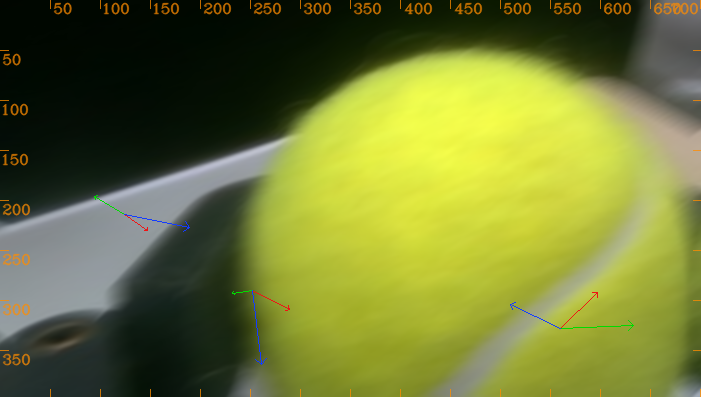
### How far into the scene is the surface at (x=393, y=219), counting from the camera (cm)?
That's 6.6 cm.

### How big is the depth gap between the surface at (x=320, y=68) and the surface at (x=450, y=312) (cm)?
Just about 120.6 cm.

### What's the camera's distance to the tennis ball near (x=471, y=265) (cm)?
Somewhere near 6.3 cm.

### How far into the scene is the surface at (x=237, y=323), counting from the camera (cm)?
Roughly 8.1 cm.

